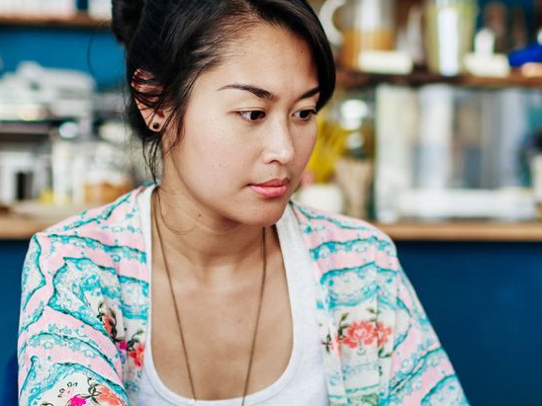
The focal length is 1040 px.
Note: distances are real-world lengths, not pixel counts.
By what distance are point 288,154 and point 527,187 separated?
1.74 m

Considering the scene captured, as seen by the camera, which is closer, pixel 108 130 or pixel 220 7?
pixel 220 7

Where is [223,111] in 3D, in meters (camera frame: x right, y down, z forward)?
(-0.06, -0.12, 1.32)

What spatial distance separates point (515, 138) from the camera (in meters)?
2.91

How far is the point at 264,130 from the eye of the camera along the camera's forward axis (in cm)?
132

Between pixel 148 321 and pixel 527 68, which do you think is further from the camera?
pixel 527 68

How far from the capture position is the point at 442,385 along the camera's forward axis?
142 cm

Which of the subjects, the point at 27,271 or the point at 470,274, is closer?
the point at 27,271

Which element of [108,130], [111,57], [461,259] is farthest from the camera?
[111,57]

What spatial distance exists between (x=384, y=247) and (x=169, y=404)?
421 mm

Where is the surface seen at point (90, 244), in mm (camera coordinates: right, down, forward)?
(-238, 55, 1377)

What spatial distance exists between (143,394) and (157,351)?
6cm

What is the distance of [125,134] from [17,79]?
85 cm

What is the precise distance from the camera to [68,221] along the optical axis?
4.75 ft

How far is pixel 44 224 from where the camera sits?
2471 millimetres

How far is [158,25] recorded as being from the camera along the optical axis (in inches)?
56.6

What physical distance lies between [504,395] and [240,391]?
151 centimetres

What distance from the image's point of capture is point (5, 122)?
3494 mm

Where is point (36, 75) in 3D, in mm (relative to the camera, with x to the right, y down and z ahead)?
(-918, -497, 4120)

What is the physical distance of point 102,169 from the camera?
3.29 metres

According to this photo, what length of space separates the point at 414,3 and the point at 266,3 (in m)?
3.82

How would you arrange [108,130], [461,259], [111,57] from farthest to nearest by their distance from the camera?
[111,57] > [108,130] > [461,259]

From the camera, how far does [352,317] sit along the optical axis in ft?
4.84
